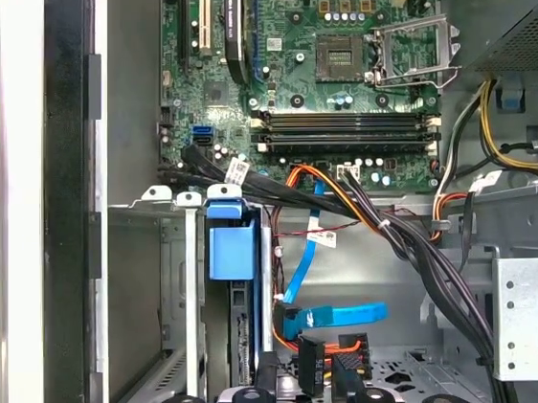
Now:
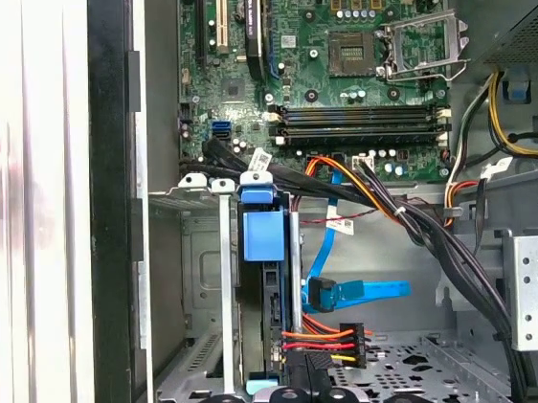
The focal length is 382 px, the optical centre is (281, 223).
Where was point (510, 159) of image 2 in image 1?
[500, 172]
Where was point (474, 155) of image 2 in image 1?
[465, 165]
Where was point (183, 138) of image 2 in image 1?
[163, 143]
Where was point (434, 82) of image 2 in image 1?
[424, 89]
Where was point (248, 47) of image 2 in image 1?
[227, 50]
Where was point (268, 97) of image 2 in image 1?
[252, 101]
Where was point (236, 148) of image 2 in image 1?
[218, 155]
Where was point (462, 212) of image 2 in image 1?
[450, 226]
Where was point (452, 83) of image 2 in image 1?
[443, 90]
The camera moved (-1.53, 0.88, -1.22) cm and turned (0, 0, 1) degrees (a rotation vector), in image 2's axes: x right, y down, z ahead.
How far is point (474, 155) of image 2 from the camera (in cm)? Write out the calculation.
Match in image 1: (465, 165)
Lens distortion: small
Corrected for the turn = (465, 165) rotated by (0, 0, -1) degrees = (464, 162)
Shift in x = 464 − 474 = -10 px
Pixels from centre = 464 − 281 = 183 px
Depth = (focal length × move right − pixels from centre × move ahead) ÷ shift = (382 × (-1.53) − 183 × (-1.22)) ÷ (-10) = (-584.46 − (-223.26)) ÷ (-10) = -361.2 ÷ (-10) = 36.1 cm
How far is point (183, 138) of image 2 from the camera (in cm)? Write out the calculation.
Match in image 1: (163, 143)
Lens distortion: small
Corrected for the turn = (163, 143) rotated by (0, 0, -1) degrees = (162, 145)
Shift in x = 162 − 183 = -21 px
Pixels from centre = 162 − 281 = -119 px
Depth = (focal length × move right − pixels from centre × move ahead) ÷ shift = (382 × (-1.53) − (-119) × (-1.22)) ÷ (-21) = (-584.46 − 145.18) ÷ (-21) = -729.64 ÷ (-21) = 34.7 cm
